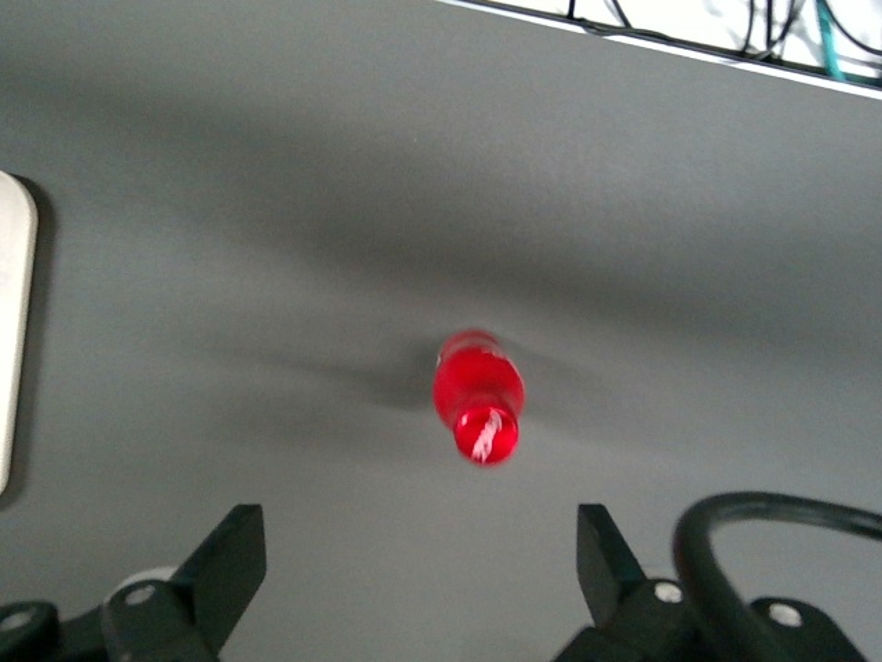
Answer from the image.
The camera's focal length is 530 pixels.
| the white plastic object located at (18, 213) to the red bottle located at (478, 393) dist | 37.6 centimetres |
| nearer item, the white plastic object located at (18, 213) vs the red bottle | the red bottle |
